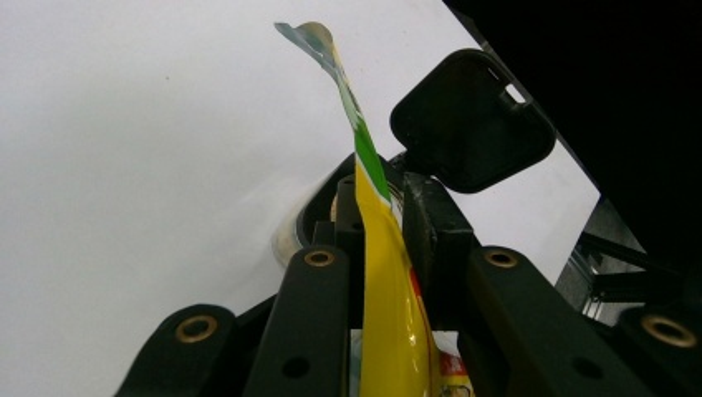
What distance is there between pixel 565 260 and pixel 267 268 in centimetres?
32.0

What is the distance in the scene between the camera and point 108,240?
22.3cm

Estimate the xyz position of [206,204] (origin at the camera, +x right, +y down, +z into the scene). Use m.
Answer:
(-0.102, 0.004, 0.252)

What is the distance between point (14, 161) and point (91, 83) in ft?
0.221

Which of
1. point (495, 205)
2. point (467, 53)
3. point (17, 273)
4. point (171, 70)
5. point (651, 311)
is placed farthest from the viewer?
point (495, 205)

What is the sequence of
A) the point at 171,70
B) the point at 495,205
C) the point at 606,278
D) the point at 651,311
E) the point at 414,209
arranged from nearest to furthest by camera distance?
1. the point at 651,311
2. the point at 414,209
3. the point at 171,70
4. the point at 495,205
5. the point at 606,278

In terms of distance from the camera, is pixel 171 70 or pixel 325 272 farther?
pixel 171 70

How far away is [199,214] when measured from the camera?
0.817ft

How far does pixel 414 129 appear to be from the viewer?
0.698 ft

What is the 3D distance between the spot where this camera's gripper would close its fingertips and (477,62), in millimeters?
104

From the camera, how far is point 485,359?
6.9 centimetres

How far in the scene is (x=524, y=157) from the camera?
18.8 centimetres

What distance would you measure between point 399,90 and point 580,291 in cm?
133.7

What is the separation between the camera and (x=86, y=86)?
23.9 centimetres

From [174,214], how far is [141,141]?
5.6 cm

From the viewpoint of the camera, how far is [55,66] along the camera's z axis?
0.235 metres

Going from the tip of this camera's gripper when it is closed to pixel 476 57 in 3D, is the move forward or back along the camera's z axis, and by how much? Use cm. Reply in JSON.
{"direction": "forward", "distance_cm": 5.8}

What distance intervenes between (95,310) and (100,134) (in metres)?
0.112

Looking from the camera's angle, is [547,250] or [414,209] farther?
[547,250]

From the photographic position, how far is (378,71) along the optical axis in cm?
34.7

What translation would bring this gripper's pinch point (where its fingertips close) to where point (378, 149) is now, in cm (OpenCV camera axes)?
(1.5, -4.6, 21.3)

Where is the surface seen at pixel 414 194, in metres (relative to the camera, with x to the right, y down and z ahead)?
(0.018, -0.001, 0.099)

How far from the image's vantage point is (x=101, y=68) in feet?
0.808

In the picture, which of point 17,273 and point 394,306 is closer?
point 394,306

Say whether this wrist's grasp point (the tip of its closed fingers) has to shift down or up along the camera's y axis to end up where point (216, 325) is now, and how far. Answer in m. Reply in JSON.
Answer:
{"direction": "down", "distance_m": 0.019}

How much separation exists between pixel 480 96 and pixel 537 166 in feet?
0.881

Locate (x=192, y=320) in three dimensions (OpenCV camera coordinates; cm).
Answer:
(-2.7, 2.1, 6.1)
